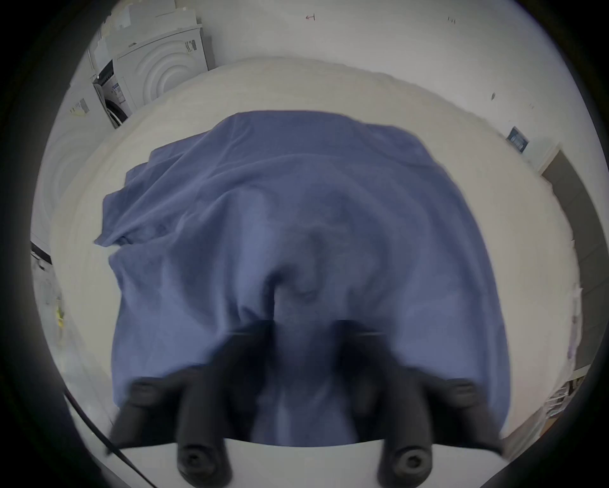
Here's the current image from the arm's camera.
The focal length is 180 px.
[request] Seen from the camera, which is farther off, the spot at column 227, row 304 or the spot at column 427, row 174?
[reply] the spot at column 427, row 174
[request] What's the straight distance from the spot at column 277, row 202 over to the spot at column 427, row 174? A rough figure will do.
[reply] 20 centimeters
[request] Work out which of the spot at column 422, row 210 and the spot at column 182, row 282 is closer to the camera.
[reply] the spot at column 182, row 282
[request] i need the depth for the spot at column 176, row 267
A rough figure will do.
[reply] 15 centimeters
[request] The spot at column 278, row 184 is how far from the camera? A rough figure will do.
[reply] 17 centimeters
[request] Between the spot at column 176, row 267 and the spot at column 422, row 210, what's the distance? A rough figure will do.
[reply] 28 centimeters
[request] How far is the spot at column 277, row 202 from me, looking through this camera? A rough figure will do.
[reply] 16 centimeters
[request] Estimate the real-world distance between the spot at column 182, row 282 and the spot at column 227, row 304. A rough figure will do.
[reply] 6 centimeters
